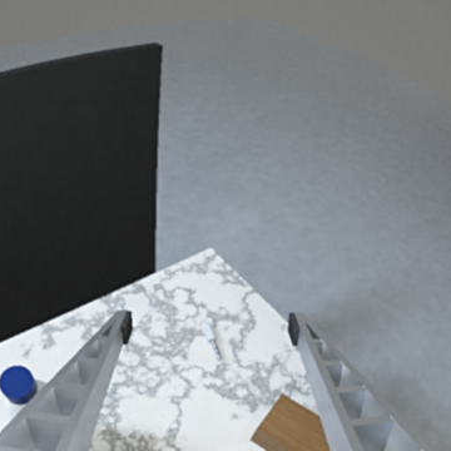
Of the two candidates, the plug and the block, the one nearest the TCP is the block.
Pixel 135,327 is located 35.1 cm from the end effector's fingertips.
